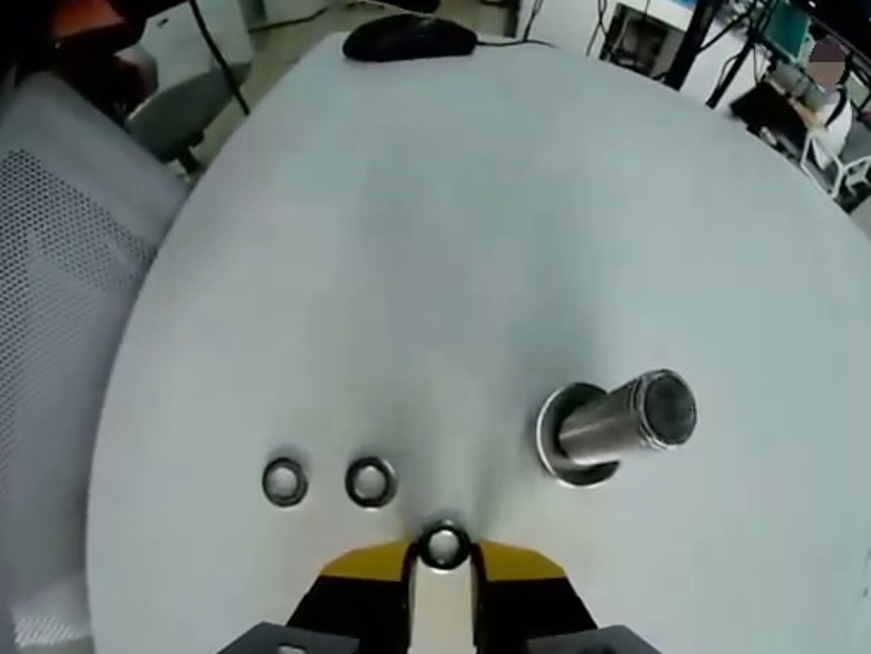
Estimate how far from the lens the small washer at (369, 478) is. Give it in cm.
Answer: About 13.0 centimeters.
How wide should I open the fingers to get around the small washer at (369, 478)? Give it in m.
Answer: About 0.019 meters.
